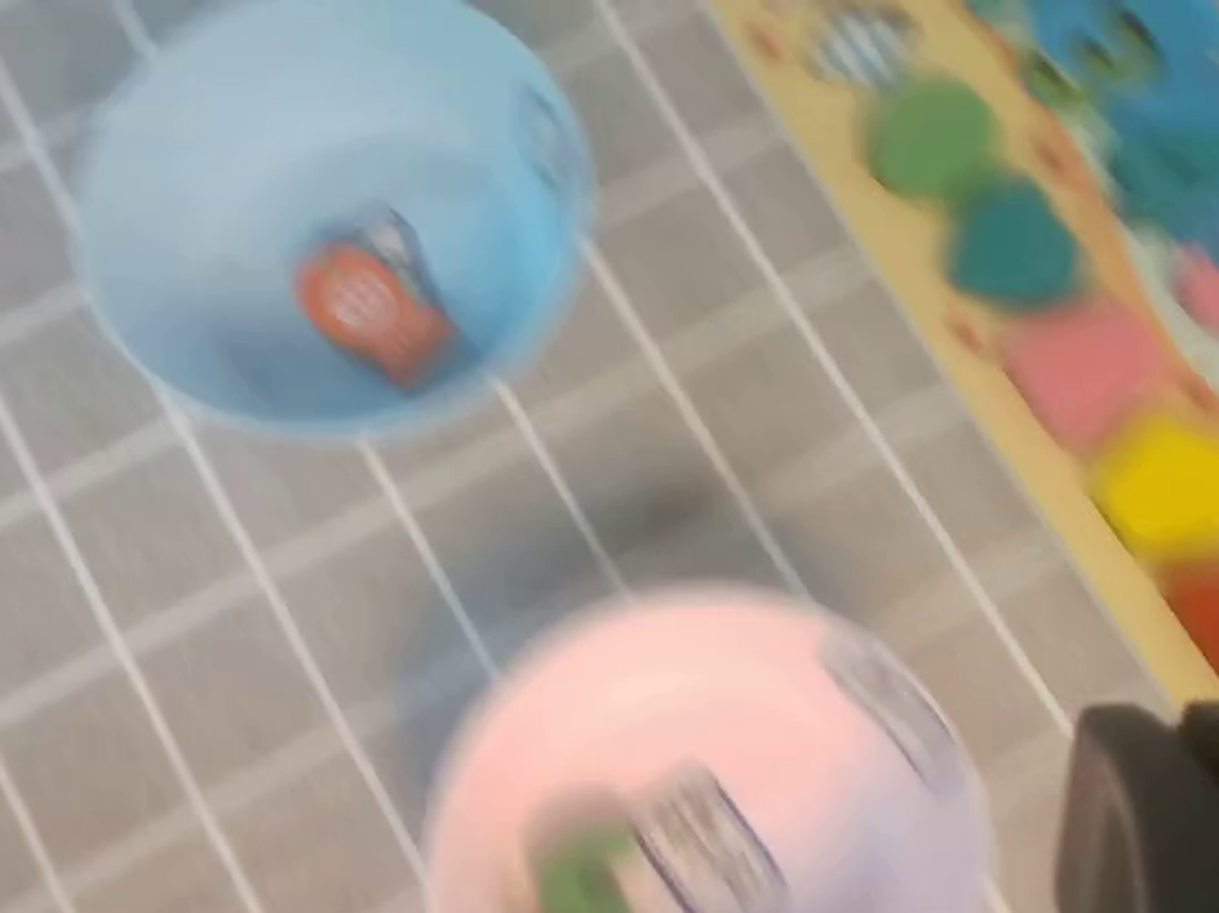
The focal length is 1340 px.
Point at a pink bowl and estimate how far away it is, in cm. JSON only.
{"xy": [697, 734], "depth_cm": 33.9}
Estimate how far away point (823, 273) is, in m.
0.364
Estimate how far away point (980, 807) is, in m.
0.302
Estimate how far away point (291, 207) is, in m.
0.367
